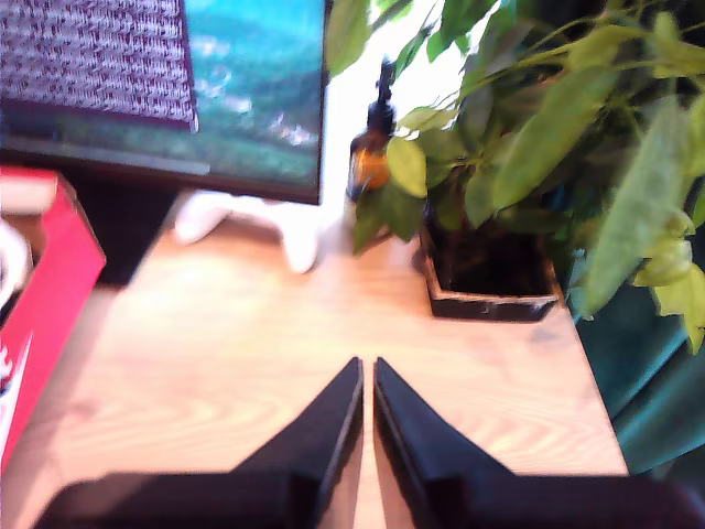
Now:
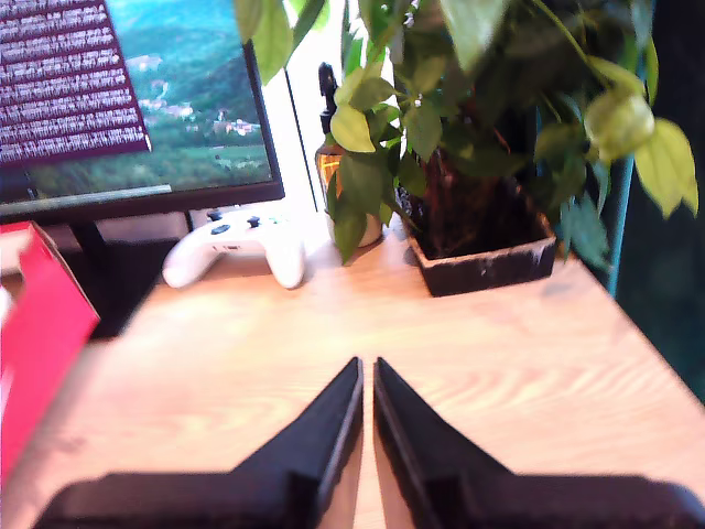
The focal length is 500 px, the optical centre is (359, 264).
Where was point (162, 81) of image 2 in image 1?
[226, 67]
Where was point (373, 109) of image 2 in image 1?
[435, 157]
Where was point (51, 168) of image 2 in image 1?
[83, 118]
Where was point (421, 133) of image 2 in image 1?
[477, 202]
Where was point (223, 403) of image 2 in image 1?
[230, 391]
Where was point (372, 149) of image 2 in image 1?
[425, 193]
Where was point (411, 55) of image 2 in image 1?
[491, 124]
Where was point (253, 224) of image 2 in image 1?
hidden
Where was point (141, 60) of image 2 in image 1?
[207, 40]
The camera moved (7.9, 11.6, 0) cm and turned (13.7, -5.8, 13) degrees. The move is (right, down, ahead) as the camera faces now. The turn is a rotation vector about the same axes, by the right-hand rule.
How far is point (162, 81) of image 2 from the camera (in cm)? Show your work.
In image 1: (226, 67)
Lens distortion: small
With the camera's turn undone = (226, 67) rotated by (-13.7, 5.8, -13) degrees = (260, 224)
Shift in y = 224 − 81 = 143 px
Pixels from centre = 224 − 264 = -40 px
Depth = (focal length × move down − pixels from centre × move ahead) / shift = (500 × 11.6 − (-40) × 0) / 143 = (5800 − 0) / 143 = 5800 / 143 = 40.6 cm
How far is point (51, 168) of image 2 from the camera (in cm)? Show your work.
In image 1: (83, 118)
Lens distortion: small
With the camera's turn undone = (83, 118) rotated by (-13.7, 5.8, -13) degrees = (141, 299)
Shift in y = 299 − 168 = 131 px
Pixels from centre = 299 − 264 = 35 px
Depth = (focal length × move down − pixels from centre × move ahead) / shift = (500 × 11.6 − 35 × 0) / 131 = (5800 − 0) / 131 = 5800 / 131 = 44.3 cm
